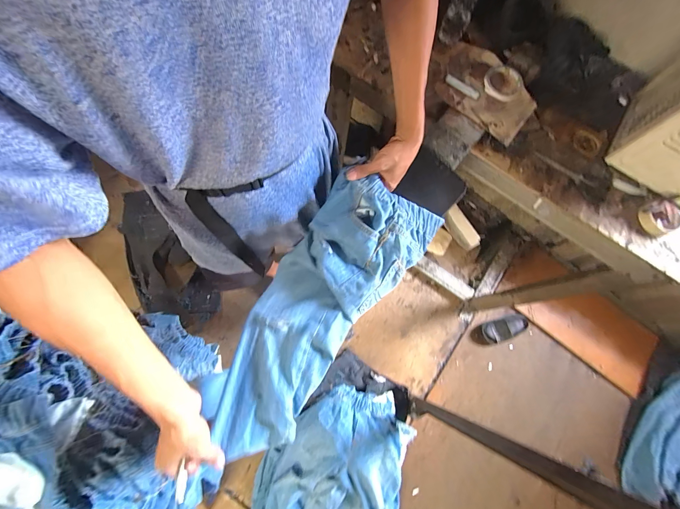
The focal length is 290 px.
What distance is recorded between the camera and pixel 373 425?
3.650 feet

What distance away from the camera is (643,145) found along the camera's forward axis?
2.102 ft

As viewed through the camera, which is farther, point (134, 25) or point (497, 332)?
point (497, 332)

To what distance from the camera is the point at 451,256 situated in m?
1.467

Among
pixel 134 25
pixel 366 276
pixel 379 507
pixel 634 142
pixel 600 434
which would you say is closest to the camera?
pixel 134 25

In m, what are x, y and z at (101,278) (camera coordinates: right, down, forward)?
(-0.289, 0.030, 0.358)

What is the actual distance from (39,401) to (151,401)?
10.42 inches

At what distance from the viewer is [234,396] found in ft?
1.580

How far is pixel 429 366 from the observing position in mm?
1350

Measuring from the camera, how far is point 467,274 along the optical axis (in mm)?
1427

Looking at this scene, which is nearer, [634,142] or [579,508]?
[634,142]

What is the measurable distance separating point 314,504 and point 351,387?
427 millimetres

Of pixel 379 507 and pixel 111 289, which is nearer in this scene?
pixel 111 289

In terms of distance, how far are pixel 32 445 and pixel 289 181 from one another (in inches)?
21.92

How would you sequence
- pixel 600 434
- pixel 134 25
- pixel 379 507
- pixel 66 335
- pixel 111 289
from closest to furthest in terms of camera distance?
pixel 134 25 → pixel 66 335 → pixel 111 289 → pixel 379 507 → pixel 600 434

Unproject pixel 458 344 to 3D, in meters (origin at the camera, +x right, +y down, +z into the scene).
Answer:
(0.555, 0.424, 1.380)

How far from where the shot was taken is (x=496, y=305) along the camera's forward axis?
1.153 metres

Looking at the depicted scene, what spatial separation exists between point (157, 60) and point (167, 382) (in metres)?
0.374

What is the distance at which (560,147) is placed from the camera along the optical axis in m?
0.696

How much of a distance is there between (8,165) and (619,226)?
37.84 inches

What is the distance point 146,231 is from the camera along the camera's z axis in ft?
5.031

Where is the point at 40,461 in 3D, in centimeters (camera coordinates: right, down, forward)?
(-45.1, 31.3, 44.3)

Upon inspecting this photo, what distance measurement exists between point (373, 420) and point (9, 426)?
998 millimetres
